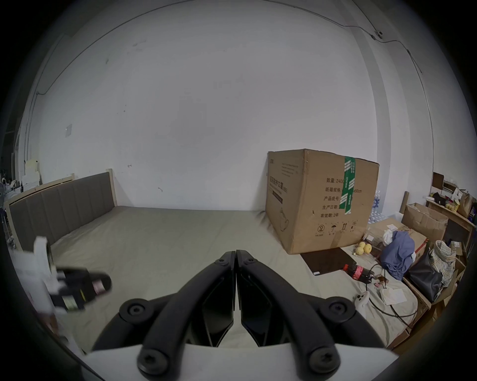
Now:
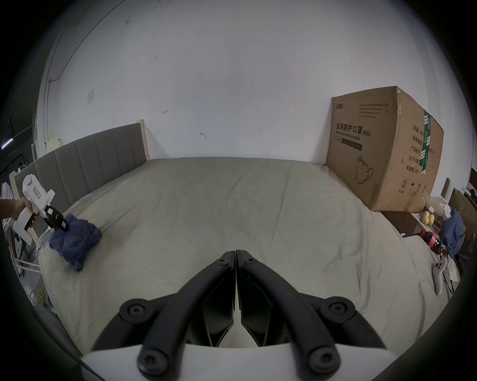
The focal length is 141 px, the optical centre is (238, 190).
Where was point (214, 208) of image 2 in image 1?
[159, 257]
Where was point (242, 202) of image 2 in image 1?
[178, 253]
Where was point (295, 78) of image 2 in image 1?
[235, 139]
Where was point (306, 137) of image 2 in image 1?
[245, 189]
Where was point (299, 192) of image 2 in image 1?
[224, 244]
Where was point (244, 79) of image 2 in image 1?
[192, 142]
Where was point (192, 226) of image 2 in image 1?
[144, 269]
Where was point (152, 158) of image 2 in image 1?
[119, 204]
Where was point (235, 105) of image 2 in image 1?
[184, 165]
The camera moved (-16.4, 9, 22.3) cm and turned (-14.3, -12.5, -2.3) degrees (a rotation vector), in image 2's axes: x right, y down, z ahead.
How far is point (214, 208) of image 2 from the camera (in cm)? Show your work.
Same point in image 1: (159, 257)
Lens distortion: too large to triangulate
Depth by eye ≈ 45.0 cm
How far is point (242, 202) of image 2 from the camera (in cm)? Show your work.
Same point in image 1: (178, 253)
Lens distortion: too large to triangulate
Depth by eye ≈ 47.8 cm
